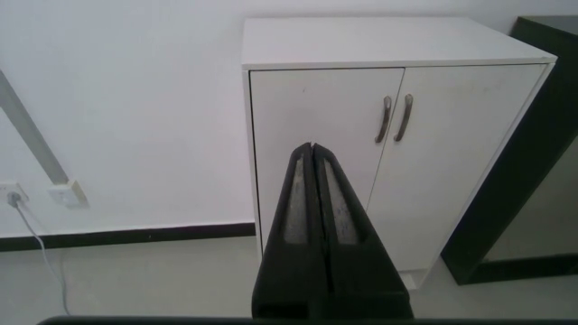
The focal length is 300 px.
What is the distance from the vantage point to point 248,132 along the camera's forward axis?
51.6 centimetres

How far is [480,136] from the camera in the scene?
0.616 m

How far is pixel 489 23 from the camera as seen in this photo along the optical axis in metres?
0.767

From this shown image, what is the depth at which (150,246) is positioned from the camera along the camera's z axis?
113.8 cm

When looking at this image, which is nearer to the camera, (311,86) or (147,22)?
(311,86)

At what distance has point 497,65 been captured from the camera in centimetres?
51.4

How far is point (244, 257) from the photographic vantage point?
1117 millimetres

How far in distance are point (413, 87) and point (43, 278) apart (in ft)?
4.342

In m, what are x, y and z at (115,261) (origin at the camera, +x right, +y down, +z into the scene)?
(-0.644, 0.351, 1.095)

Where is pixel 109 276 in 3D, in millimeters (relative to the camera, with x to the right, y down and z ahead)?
(-641, 394, 1057)

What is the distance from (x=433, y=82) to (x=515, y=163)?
18.34 inches

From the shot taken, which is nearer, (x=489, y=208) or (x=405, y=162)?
(x=405, y=162)

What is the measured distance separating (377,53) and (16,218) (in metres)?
1.259

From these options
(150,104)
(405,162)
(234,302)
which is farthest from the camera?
(234,302)

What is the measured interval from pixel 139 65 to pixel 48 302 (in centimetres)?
87.7

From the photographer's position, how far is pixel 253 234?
3.852ft

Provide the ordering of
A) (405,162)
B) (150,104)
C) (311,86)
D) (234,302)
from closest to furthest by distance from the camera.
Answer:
(311,86), (405,162), (150,104), (234,302)

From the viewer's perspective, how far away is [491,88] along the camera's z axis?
542mm

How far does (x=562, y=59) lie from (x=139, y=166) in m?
1.133

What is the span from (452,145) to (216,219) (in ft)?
2.714

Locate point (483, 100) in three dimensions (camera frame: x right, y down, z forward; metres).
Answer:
(0.368, -0.125, 0.557)

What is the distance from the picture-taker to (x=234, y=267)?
1090 millimetres
